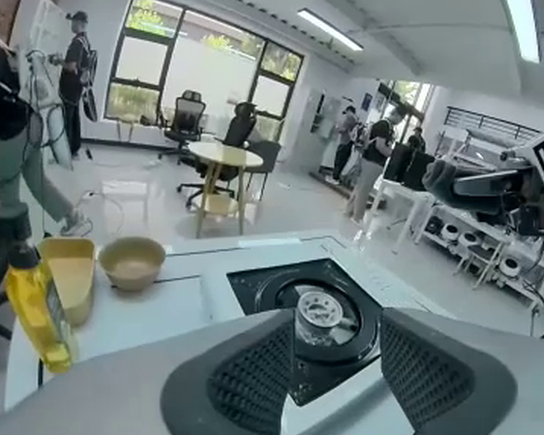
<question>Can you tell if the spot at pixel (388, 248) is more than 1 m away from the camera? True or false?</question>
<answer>true</answer>
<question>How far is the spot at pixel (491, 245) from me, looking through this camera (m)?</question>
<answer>about 2.30 m</answer>
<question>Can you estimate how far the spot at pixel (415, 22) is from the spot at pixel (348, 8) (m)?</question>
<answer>about 0.96 m</answer>
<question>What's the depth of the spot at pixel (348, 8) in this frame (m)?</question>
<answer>about 2.32 m</answer>
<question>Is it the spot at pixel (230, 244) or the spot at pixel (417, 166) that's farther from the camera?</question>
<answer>the spot at pixel (417, 166)</answer>
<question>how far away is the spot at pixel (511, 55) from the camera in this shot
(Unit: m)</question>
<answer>about 1.44 m</answer>
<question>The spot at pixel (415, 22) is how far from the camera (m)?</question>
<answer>about 2.03 m</answer>
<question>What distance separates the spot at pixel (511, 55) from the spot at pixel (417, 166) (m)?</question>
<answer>about 2.05 m</answer>
